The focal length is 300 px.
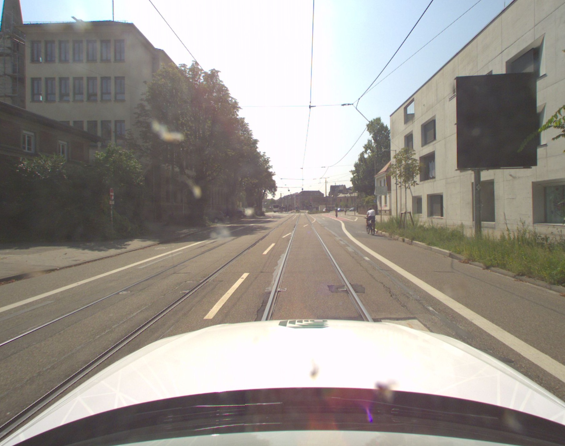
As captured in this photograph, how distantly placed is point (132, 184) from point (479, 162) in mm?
18037

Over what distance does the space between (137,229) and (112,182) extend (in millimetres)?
3147

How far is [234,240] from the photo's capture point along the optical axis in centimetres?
1549

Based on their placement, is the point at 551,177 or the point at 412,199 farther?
the point at 412,199

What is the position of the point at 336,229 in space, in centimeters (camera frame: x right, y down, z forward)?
(409, 44, 2198)

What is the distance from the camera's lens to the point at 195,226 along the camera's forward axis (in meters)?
28.8

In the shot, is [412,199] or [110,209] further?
[412,199]

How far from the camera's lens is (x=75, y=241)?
16.0 meters

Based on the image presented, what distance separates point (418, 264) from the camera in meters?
8.20

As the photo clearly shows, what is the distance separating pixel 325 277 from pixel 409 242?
801 cm

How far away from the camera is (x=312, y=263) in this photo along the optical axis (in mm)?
8377

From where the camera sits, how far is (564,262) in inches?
210

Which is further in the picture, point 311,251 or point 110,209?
point 110,209

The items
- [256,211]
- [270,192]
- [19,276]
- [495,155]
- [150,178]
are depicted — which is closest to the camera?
[19,276]

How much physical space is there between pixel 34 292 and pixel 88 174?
40.5 feet

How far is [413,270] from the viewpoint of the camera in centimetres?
727

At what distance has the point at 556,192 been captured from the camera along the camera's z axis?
13484mm

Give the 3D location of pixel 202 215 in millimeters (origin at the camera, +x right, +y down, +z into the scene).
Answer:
(-7835, -770, 30052)

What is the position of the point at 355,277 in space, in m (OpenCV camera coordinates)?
(1.63, 1.19, 6.57)

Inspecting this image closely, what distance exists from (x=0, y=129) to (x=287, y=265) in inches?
762

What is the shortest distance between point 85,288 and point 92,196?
43.4 ft

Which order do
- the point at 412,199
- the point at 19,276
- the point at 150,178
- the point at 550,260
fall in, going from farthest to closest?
the point at 150,178 → the point at 412,199 → the point at 19,276 → the point at 550,260

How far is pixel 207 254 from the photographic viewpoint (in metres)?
10.8
